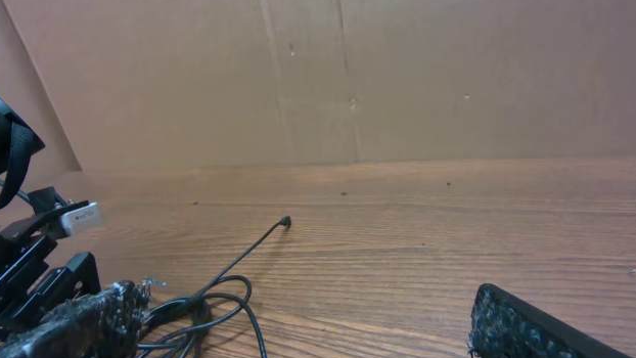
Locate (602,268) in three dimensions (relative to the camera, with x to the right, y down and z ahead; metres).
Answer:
(0.275, 0.086, 0.321)

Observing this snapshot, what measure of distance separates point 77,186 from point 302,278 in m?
0.75

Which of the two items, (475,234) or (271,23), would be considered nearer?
(475,234)

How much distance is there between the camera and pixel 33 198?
1.074 ft

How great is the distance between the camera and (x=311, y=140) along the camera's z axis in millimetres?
667

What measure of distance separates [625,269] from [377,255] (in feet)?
0.77

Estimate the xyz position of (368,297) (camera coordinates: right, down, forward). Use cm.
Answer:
(5.2, 12.0, 33.8)

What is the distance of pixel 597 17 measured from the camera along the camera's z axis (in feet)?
1.47

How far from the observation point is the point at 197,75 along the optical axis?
68.6 centimetres

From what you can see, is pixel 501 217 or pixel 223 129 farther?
pixel 223 129

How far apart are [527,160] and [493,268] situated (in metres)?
0.28

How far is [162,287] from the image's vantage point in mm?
407

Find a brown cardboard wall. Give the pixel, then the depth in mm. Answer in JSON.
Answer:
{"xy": [347, 77], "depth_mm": 591}

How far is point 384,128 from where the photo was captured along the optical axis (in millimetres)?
608

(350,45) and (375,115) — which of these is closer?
(350,45)

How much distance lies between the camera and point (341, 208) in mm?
509

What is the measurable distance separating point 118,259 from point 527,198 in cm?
58.5

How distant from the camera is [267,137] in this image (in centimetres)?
69.7
